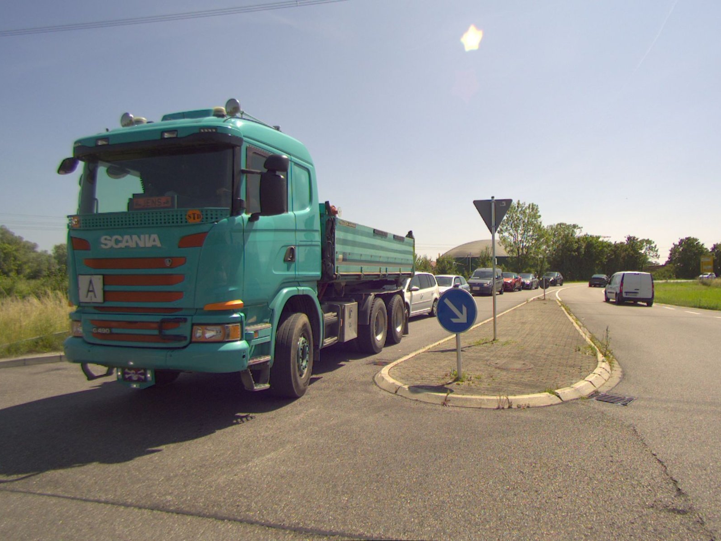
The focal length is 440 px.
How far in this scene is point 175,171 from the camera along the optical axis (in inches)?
264

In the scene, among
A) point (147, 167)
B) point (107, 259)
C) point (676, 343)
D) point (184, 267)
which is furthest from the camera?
point (676, 343)

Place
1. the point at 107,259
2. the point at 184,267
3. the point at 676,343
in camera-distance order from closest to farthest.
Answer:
the point at 184,267 < the point at 107,259 < the point at 676,343

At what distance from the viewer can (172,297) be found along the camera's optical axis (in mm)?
4709

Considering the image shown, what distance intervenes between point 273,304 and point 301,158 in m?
2.04

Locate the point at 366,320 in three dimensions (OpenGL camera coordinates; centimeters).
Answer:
(12, -89, -824)

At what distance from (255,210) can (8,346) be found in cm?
684

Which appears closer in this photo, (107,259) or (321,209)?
(107,259)

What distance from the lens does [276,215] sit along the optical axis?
5.43 m

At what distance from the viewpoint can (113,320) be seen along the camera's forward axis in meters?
4.98

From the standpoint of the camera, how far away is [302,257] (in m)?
6.00

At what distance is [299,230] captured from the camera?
5879 millimetres

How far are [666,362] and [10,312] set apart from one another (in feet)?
40.3

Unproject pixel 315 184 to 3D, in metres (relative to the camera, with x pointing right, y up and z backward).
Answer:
(-0.64, 1.20, -6.48)

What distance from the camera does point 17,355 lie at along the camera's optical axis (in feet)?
27.2

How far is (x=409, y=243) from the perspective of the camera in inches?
443

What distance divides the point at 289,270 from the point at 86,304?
7.41 ft

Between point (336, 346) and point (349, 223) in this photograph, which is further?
point (336, 346)

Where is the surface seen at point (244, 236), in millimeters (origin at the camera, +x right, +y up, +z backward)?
(-1233, 343, -4838)

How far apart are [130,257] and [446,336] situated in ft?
22.3

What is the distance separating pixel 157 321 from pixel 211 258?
847 mm

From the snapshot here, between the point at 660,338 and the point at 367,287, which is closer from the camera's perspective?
the point at 367,287

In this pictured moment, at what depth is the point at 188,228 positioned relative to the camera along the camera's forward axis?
4.64 m
